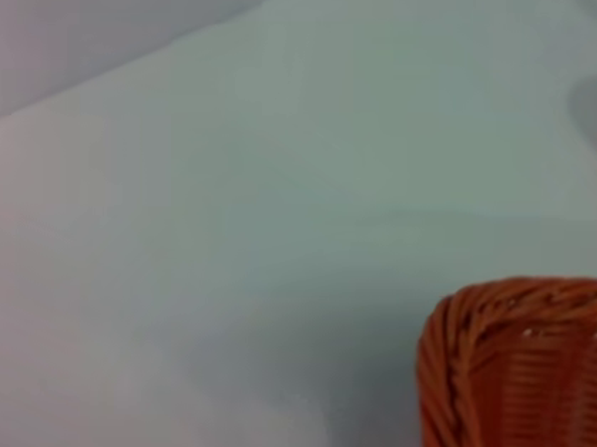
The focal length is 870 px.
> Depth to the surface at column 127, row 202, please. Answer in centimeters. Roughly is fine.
Roughly 38 cm.
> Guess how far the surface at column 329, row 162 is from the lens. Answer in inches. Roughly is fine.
Roughly 16 in.
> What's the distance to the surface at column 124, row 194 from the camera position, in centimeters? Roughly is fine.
Roughly 38 cm.
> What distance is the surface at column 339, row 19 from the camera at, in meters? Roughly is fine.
Roughly 0.49 m.
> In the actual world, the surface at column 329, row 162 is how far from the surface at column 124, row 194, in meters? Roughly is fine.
Roughly 0.10 m.
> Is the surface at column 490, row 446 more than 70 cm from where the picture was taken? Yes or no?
No.
